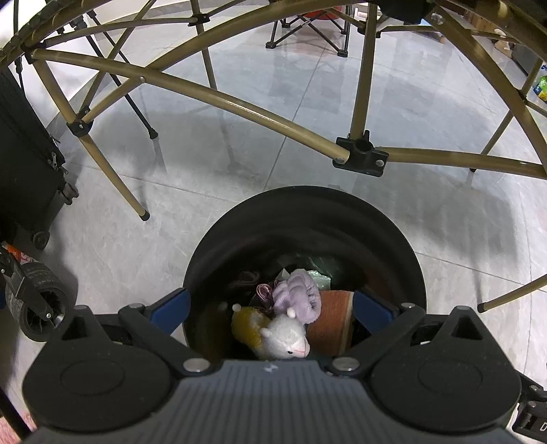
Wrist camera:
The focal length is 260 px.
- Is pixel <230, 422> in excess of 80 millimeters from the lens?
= No
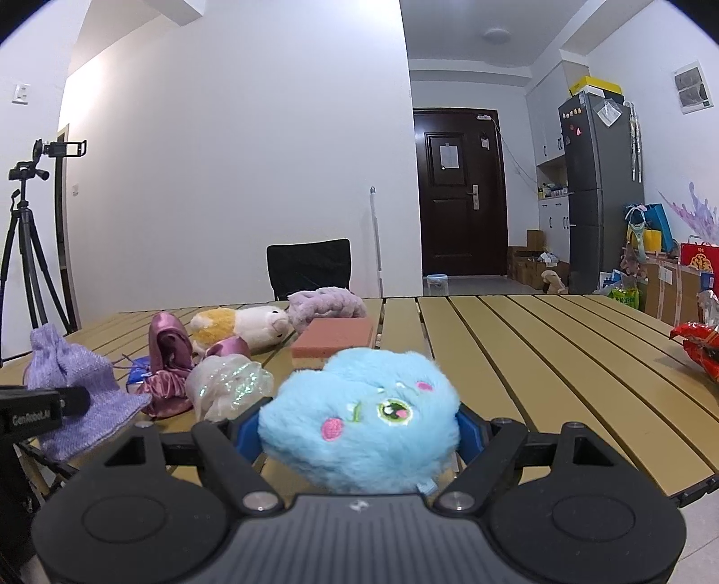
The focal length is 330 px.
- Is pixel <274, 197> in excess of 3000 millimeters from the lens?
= No
